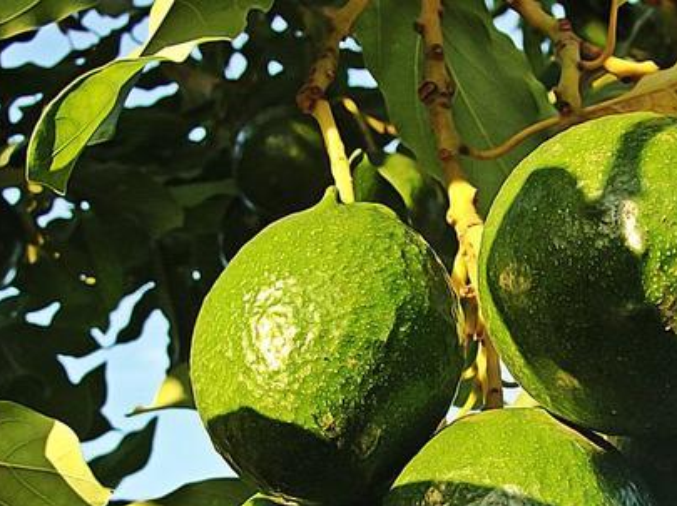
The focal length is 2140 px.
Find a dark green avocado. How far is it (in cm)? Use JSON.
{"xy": [641, 274], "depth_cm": 58.6}
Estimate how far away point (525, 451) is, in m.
0.60
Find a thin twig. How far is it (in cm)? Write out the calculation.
Location: (335, 149)
Opposite edges: (320, 97), (350, 202)
Span in the image = √((350 - 320)² + (202 - 97)²) = 109 px
Actual span ≈ 3.5 cm
Distance = focal length · actual span / span in the image = 2140 · 3.5 / 109 = 68.7 cm
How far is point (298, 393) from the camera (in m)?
0.60
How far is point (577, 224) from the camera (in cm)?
59.4
